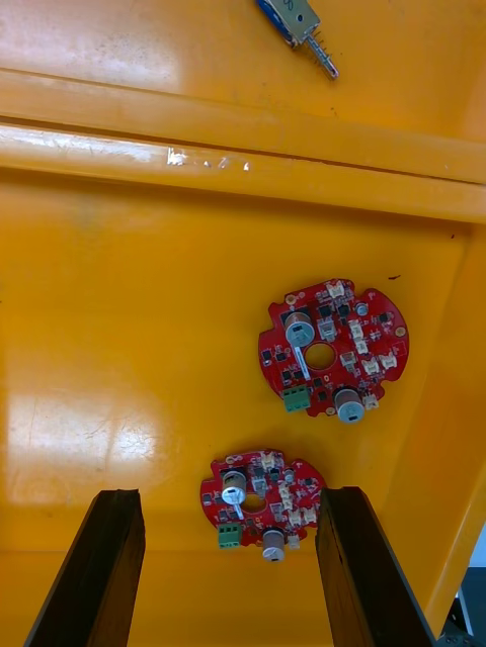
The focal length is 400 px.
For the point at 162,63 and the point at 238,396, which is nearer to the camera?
the point at 162,63

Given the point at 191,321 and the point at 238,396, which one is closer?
the point at 191,321

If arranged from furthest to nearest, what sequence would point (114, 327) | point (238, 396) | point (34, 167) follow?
point (238, 396) > point (114, 327) > point (34, 167)

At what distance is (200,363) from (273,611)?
0.194m

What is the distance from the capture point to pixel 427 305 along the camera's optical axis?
25.1 centimetres

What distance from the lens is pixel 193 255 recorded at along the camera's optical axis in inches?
8.95

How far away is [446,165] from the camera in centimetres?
15.9

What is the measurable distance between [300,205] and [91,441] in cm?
20.1

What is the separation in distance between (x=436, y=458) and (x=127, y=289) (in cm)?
22.4

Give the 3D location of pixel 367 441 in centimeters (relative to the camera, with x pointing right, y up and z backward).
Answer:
(9.6, -9.1, -28.4)

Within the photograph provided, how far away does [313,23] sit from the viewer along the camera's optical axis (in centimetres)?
18.2

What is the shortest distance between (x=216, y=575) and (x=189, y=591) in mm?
22

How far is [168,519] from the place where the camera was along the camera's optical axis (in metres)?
0.293

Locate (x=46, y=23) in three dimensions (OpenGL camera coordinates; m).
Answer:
(-0.088, 0.137, -0.185)

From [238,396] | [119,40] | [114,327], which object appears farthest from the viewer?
[238,396]

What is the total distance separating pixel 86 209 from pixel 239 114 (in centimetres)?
10.7

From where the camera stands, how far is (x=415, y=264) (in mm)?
240

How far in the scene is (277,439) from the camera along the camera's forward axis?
27.6 cm

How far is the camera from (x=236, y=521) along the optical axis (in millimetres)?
291

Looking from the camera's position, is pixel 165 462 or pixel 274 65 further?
pixel 165 462

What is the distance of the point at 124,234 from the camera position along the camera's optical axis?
0.220 metres

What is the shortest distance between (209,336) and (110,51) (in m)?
0.158

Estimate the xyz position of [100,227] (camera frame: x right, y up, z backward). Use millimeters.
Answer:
(-73, 47, -218)
